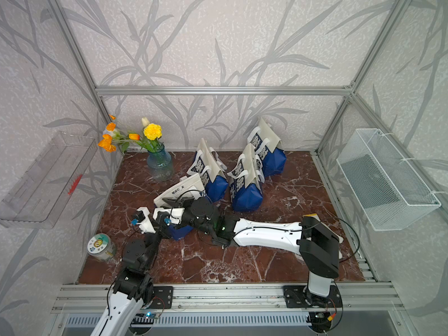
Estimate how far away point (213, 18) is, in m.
0.764
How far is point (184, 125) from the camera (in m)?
1.140
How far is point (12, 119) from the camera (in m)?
0.593
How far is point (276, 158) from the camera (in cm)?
103.3
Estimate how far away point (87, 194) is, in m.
0.943
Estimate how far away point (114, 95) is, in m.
0.993
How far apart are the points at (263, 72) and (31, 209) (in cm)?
99.8
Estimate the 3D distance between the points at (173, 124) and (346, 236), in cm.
99.6
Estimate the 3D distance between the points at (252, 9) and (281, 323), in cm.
111.1
